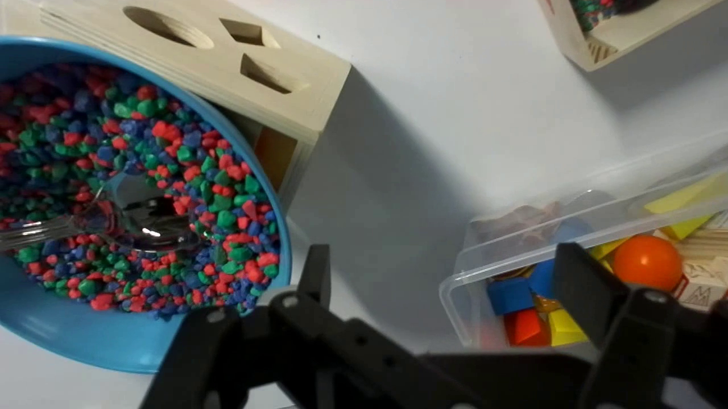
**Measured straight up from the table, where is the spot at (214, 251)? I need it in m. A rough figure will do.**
0.17 m

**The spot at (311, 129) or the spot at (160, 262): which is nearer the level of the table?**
the spot at (311, 129)

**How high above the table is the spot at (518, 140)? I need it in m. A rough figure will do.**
0.00 m

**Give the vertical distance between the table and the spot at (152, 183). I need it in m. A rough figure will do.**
0.18 m

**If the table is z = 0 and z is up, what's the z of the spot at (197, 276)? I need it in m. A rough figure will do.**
0.17 m

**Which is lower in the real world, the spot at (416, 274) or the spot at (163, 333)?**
the spot at (416, 274)

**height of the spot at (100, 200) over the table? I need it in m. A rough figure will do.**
0.18 m

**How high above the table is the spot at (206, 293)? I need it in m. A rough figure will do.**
0.17 m

